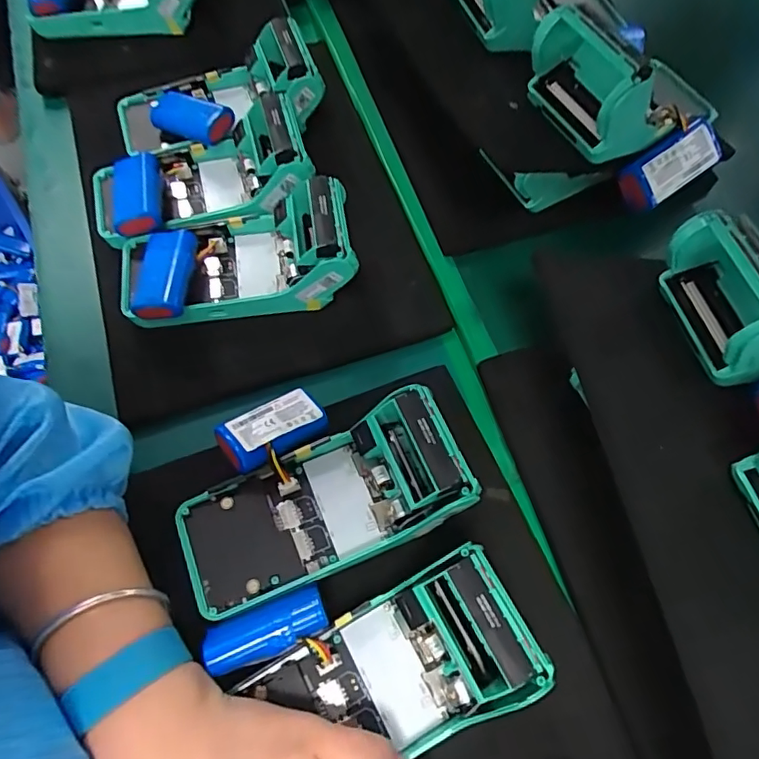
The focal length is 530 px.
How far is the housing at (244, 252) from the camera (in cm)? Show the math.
Opposite edges: (120, 278), (349, 237)
Actual size ~ 17.0 cm
Size in pixels = sqrt((349 - 120)**2 + (278 - 237)**2) = 233 px
Depth = focal length * actual size / size in pixels = 530 * 17.0 / 233 = 38.7 cm
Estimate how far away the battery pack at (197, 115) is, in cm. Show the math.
Opposite edges: (150, 105), (231, 130)
Actual size ~ 7.0 cm
Size in pixels = sqrt((231 - 150)**2 + (130 - 105)**2) = 85 px
Depth = focal length * actual size / size in pixels = 530 * 7.0 / 85 = 43.6 cm
